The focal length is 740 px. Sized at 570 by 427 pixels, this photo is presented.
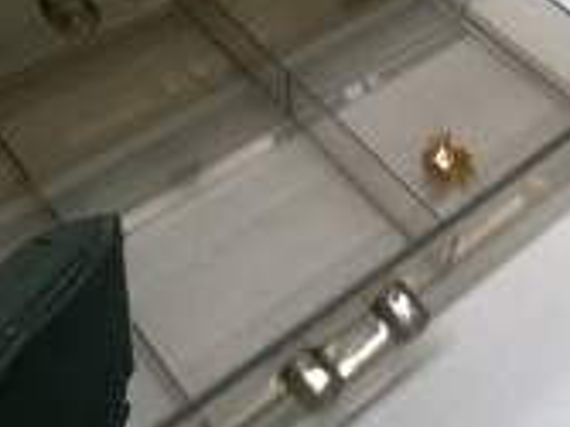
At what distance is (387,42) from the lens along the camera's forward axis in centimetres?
23.8

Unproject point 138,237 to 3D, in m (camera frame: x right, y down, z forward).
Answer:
(-0.038, 0.006, 0.198)

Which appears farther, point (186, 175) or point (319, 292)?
point (186, 175)

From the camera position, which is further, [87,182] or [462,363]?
[87,182]

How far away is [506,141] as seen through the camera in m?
0.213

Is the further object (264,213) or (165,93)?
(165,93)

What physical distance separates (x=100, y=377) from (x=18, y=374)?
0.019 m

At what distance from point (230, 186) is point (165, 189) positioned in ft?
0.058

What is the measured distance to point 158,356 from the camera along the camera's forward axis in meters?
0.178

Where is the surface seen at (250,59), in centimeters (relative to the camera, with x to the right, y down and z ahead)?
(-1.0, -4.7, 22.8)

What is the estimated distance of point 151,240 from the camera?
0.197 m

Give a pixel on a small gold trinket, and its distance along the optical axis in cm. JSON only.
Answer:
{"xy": [448, 158], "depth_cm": 19.8}

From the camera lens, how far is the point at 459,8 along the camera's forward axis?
0.248m

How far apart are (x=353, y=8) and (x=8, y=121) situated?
0.110 meters

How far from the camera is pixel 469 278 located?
18.8cm

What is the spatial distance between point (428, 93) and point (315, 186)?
5.0 centimetres

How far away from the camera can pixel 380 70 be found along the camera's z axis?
232 millimetres

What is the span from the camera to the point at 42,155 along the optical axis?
0.689ft
